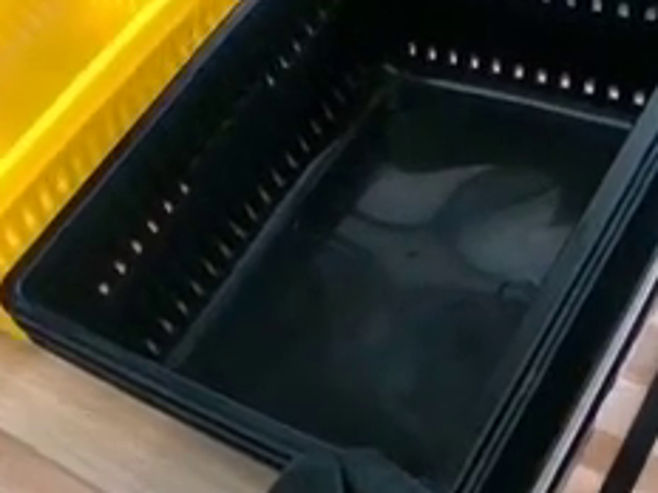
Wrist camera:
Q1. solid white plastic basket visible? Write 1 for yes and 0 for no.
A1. 0

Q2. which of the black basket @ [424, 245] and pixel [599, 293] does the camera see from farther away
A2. the black basket @ [424, 245]

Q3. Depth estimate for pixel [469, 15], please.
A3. 26.4cm

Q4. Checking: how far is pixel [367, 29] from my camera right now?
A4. 27.5cm

